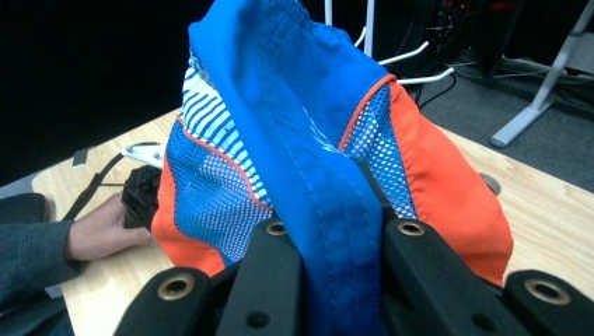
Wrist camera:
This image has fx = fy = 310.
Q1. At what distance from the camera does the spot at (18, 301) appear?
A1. Close to 37.0 cm.

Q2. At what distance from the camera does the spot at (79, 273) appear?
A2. Close to 38.3 cm.

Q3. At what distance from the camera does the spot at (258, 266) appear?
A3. Close to 6.3 cm.

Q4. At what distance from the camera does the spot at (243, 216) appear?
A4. Close to 10.3 cm.

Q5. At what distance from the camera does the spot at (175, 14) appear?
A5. Close to 125.4 cm.

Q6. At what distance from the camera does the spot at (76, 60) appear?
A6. Close to 114.5 cm.

